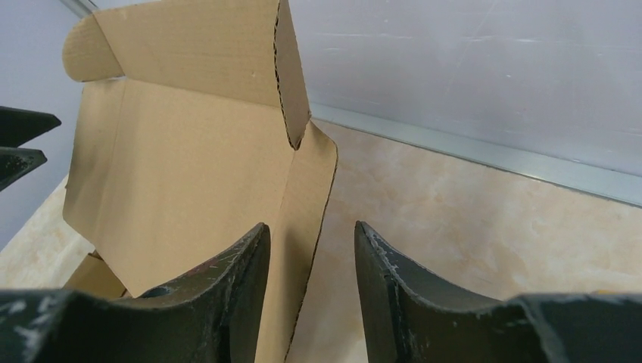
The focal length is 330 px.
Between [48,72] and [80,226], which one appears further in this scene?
[48,72]

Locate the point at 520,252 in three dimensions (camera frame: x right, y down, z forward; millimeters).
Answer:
(132, 46, 214)

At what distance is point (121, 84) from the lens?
0.304 meters

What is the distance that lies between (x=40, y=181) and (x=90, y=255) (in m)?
0.429

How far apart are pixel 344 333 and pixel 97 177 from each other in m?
0.283

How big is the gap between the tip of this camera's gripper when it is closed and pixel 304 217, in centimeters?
1.9

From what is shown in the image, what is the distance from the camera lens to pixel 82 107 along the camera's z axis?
338 millimetres

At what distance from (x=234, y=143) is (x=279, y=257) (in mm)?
87

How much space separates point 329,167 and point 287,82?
0.039 metres

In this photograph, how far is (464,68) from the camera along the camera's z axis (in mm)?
234

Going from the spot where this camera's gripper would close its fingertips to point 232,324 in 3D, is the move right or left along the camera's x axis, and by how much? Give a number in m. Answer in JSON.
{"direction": "left", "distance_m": 0.017}

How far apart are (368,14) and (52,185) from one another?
0.709 m

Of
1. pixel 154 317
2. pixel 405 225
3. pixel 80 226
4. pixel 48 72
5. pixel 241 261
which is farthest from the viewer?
pixel 48 72

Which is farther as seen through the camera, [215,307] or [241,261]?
[241,261]

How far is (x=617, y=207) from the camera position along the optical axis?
0.202 metres

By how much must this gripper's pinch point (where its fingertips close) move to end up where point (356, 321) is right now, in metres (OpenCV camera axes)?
(0.030, 0.082, 0.093)

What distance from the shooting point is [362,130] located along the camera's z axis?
0.340m

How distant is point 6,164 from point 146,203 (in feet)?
0.428

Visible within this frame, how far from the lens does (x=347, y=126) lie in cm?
35.2

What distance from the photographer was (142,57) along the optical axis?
9.86 inches

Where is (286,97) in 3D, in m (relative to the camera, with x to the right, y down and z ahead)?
(-0.014, -0.034, 0.130)

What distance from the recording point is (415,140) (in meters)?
0.305

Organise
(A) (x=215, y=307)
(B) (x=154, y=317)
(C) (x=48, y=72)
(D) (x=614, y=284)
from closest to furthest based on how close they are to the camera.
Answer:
(B) (x=154, y=317), (A) (x=215, y=307), (D) (x=614, y=284), (C) (x=48, y=72)

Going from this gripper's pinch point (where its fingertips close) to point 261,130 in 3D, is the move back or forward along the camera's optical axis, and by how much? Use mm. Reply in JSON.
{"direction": "forward", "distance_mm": 33}

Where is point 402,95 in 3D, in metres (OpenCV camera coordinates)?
(0.075, -0.081, 0.302)

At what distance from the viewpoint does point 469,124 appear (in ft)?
0.912

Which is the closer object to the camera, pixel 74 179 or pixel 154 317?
pixel 154 317
